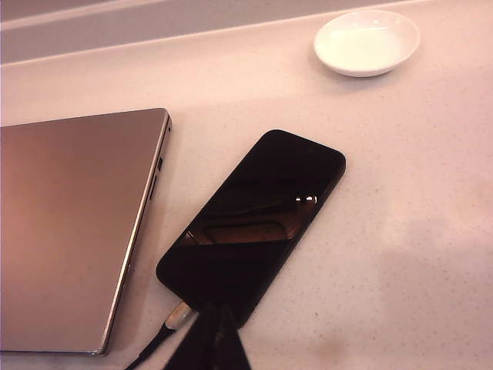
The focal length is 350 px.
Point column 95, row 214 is 2 centimeters above the work surface.
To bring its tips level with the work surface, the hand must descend 14 centimeters.
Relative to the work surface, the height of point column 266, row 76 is 0 centimeters.
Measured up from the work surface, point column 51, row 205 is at 2 centimeters.
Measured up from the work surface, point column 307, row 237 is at 0 centimeters.
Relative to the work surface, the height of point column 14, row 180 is 2 centimeters.
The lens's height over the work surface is 24 centimeters.
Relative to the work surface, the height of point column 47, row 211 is 2 centimeters.
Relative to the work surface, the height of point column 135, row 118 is 2 centimeters.
